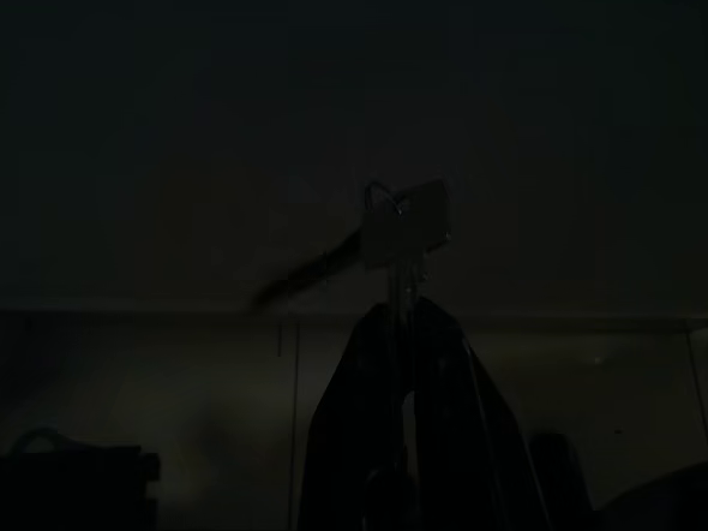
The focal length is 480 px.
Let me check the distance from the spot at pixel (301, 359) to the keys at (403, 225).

Estimated: 597mm.

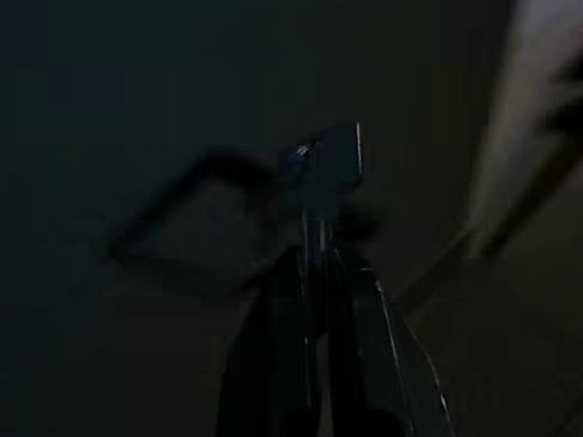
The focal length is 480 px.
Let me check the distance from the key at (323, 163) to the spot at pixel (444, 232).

Estimated: 742mm.

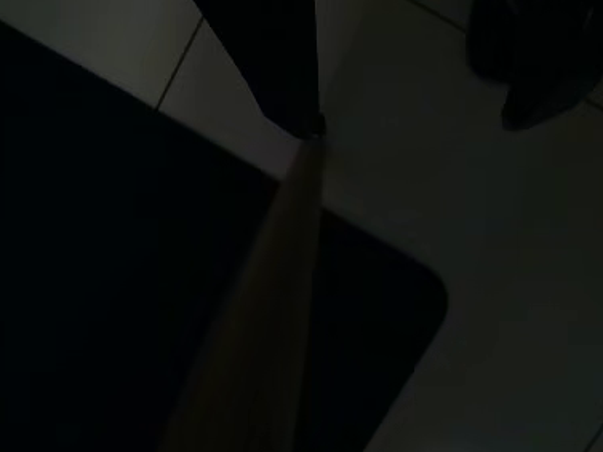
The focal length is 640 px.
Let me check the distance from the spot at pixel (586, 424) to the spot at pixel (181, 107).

Estimated: 564mm.

